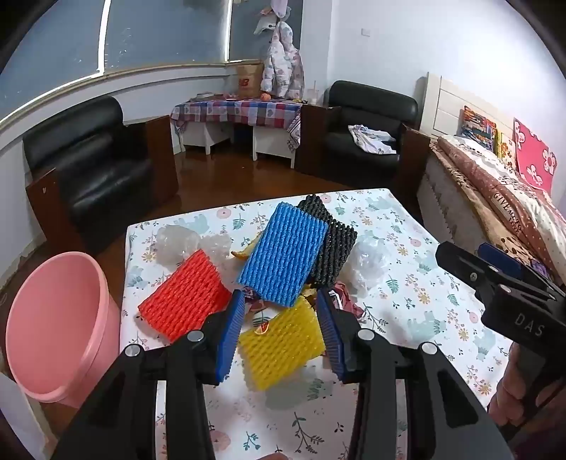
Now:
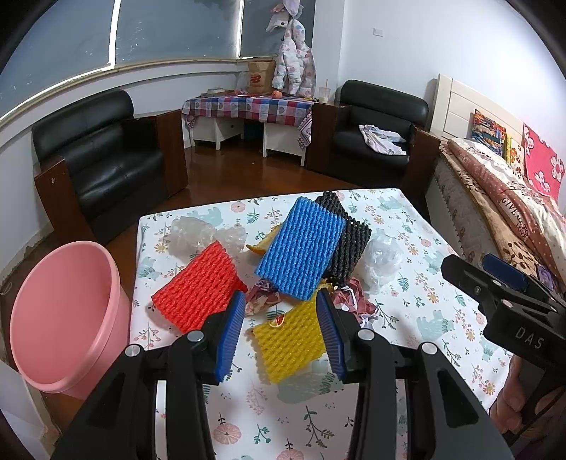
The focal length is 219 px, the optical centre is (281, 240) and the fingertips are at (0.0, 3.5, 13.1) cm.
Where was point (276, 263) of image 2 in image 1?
[258, 271]
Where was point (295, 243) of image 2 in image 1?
[276, 250]
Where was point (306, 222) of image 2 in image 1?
[287, 227]
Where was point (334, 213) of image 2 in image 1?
[316, 218]
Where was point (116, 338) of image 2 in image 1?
[107, 347]
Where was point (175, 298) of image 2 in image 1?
[161, 307]
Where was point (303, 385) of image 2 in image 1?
[291, 392]
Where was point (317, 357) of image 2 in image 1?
[303, 363]
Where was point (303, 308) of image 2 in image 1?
[287, 315]
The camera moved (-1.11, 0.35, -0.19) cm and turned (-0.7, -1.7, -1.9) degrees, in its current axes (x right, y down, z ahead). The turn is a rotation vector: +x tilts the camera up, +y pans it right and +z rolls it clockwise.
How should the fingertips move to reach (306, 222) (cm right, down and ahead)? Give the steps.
In image 1: (287, 227)
Lens distortion: small
With the camera's turn undone = (287, 227) rotated by (0.7, 1.7, 1.9) degrees = (294, 225)
Parallax in x = 294 − 306 = -12 px
Pixels from centre = 294 − 281 = 13 px
Depth = (focal length × move right − pixels from centre × move ahead) / parallax = (219 × (-1.11) − 13 × (-0.19)) / (-12) = (-243.09 − (-2.47)) / (-12) = -240.62 / (-12) = 20.1 cm
Right of the camera = (x − centre x) × depth / focal length = (306 − 281) × 20.1 / 219 = 2.3 cm
Down from the camera = (y − centre y) × depth / focal length = (222 − 240) × 20.1 / 219 = -1.7 cm
Offset = (right, down, depth) − fingertips = (2.3, -1.7, 20.1) − (0.0, 3.5, 13.1) = (2.3, -5.2, 7.0) cm
Would the fingertips close on that exact spot? no
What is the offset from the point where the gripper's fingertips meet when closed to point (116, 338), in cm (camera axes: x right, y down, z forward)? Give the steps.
In image 1: (107, 347)
Lens distortion: too large to triangulate
Depth ≈ 15.6 cm
Right of the camera ≈ -16.6 cm
Down from the camera ≈ 9.9 cm
Offset = (right, down, depth) − fingertips = (-16.6, 9.9, 15.6) − (0.0, 3.5, 13.1) = (-16.6, 6.4, 2.5) cm
Would the fingertips close on that exact spot? no
